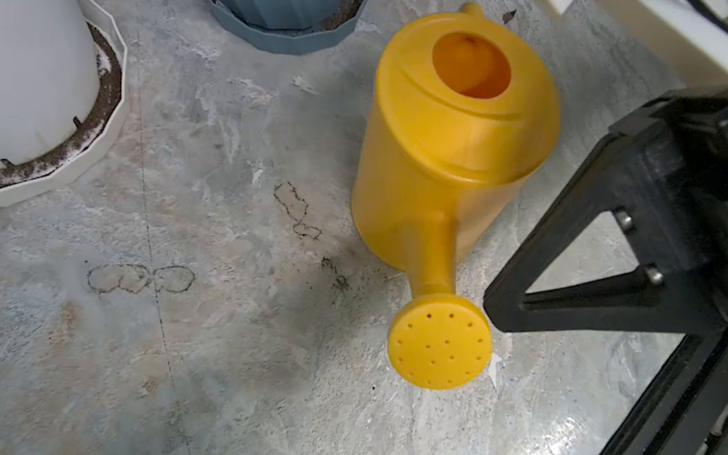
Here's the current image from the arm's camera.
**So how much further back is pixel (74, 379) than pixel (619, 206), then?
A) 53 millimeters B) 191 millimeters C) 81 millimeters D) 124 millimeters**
D) 124 millimeters

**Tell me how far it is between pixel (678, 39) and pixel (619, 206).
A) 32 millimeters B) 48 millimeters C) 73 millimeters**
B) 48 millimeters

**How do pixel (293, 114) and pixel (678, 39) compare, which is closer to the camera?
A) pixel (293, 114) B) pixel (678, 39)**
B) pixel (678, 39)

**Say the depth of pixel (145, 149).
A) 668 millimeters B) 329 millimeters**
B) 329 millimeters

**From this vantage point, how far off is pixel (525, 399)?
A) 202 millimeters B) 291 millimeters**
B) 291 millimeters

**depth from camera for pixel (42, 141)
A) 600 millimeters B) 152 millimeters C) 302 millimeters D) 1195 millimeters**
C) 302 millimeters

